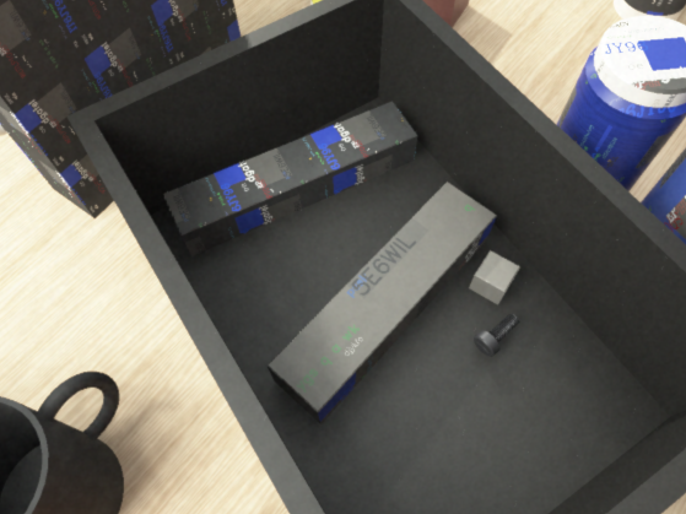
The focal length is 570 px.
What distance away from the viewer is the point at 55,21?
35.5cm

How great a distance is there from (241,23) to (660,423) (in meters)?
0.52

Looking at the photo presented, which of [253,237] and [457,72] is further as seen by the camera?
[253,237]

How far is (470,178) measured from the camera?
0.46 metres

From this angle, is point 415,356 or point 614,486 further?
point 415,356

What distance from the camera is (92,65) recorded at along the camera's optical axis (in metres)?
0.40

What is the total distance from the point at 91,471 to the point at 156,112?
0.24 metres

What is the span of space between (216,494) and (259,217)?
0.21 m

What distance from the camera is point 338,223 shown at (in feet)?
1.54

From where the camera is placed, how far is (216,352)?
297 mm

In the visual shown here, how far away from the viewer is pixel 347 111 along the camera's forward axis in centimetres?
52.2

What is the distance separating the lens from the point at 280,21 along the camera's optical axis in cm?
41.3

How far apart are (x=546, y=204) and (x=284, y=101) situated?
0.722 ft

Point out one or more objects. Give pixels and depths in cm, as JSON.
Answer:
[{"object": "box", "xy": [291, 177], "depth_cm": 44.9}, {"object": "jar", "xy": [636, 93], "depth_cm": 34.3}, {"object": "mug", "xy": [11, 475], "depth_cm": 38.0}]

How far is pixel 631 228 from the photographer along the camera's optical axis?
13.15 inches

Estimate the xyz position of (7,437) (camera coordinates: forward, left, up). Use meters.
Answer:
(0.356, 0.211, -0.114)

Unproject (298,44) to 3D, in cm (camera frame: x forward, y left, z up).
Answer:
(42.5, 3.3, 15.8)

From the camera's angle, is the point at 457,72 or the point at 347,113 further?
the point at 347,113
